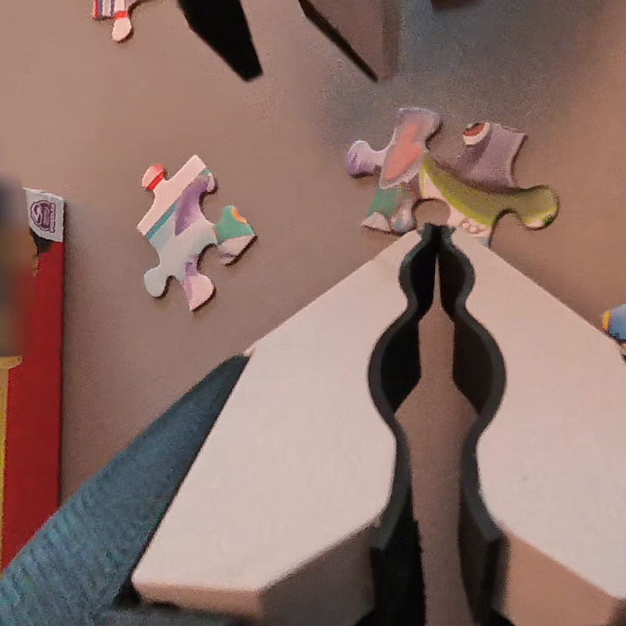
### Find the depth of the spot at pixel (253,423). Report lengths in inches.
approximately 3.4in

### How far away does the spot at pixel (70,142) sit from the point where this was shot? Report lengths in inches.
approximately 10.0in

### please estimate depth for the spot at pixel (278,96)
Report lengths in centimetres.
approximately 19.9cm

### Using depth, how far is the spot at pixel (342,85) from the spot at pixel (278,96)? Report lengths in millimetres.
approximately 23mm

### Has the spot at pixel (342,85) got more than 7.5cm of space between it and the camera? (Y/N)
Y

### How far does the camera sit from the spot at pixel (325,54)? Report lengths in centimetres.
approximately 19.0cm

